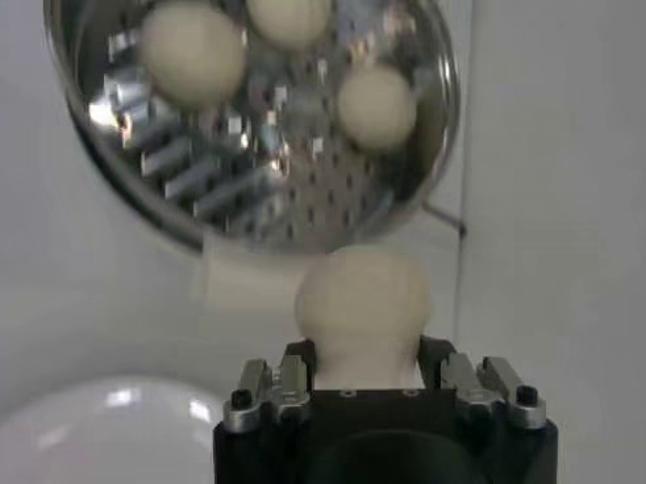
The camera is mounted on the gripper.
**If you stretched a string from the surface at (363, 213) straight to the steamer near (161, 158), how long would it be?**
16.2 centimetres

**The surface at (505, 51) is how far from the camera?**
60.2 centimetres

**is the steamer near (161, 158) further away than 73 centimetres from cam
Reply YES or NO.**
NO

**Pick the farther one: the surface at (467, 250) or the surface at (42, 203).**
The surface at (467, 250)

